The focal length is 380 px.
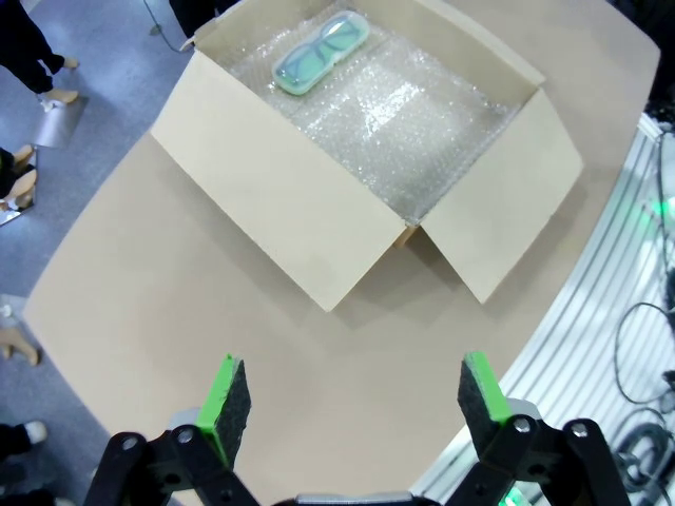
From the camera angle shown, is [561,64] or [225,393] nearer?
[225,393]

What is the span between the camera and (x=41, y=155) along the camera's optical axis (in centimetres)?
152.0

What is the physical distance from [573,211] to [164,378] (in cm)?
59.9

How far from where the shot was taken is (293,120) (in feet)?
1.602

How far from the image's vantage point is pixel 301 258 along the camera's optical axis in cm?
40.6

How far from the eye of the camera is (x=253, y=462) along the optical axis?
0.423 metres

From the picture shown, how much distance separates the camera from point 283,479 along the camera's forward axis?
41.9 cm

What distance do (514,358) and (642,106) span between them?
20.84 inches

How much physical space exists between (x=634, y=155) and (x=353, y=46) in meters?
0.636

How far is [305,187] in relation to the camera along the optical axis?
1.276 ft

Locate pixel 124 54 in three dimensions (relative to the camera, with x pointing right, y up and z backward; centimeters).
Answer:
(-113.3, 109.2, -161.5)

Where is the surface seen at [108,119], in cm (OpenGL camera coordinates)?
(-110.8, 67.3, -153.5)

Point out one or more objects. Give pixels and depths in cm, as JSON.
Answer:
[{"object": "box", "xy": [286, 211], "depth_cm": 40.1}, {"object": "bubble wrap", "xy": [411, 117], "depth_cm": 48.6}]

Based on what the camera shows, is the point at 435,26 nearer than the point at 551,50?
Yes

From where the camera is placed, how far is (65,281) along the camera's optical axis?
1.535 ft

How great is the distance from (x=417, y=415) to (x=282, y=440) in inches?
6.56

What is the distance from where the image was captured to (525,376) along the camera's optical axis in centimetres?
55.9

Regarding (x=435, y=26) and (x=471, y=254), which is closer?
(x=471, y=254)
